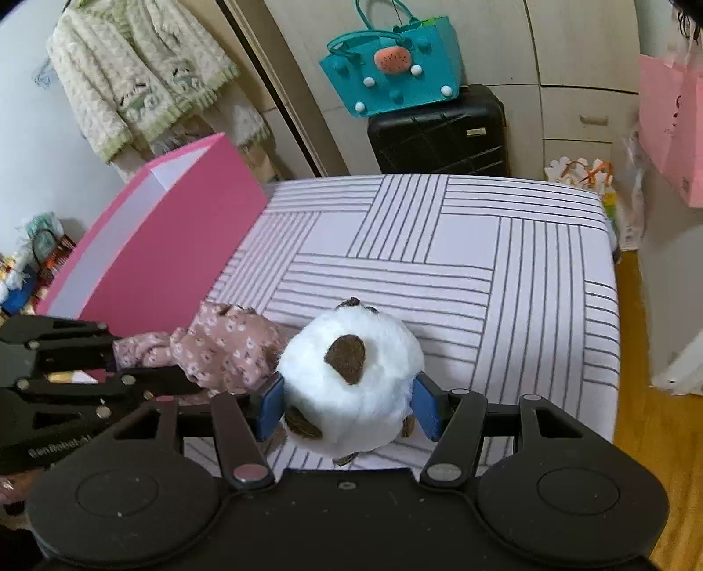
Q: What distance is there between the white plush toy seen at 349,387 and the cloth seen at 224,346?
1: 8.0cm
2: 2.5cm
3: 1.4cm
4: 4.5cm
A: 1: 8.0cm
Q: What's the range from the camera to the white plush toy seen at 349,387?
1: 12.0cm
2: 21.2cm
A: 1: 12.0cm
Q: The cloth seen at 224,346 or the spot at 178,183, which one's closer?
1: the cloth seen at 224,346
2: the spot at 178,183
A: 1: the cloth seen at 224,346
Q: Depth estimate for the spot at 79,269, please.
1: 65.8cm
2: 34.2cm
A: 2: 34.2cm
Q: Which is the more faraway one, the spot at 568,400 or the spot at 91,395?
1: the spot at 91,395
2: the spot at 568,400
A: 2: the spot at 568,400
